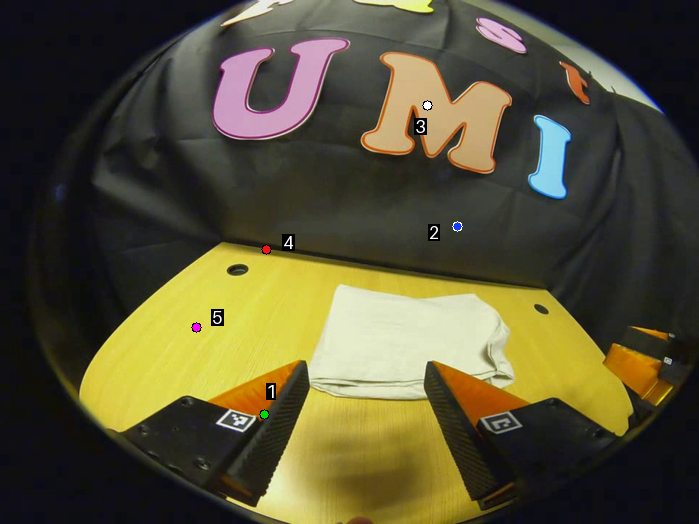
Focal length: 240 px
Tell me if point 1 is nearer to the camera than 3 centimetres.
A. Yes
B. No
B
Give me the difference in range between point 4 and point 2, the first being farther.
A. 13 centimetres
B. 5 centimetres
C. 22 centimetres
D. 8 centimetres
A
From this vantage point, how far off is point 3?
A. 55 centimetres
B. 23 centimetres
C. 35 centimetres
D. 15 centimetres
C
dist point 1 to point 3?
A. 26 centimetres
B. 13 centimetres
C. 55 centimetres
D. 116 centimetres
C
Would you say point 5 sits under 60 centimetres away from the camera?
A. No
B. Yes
B
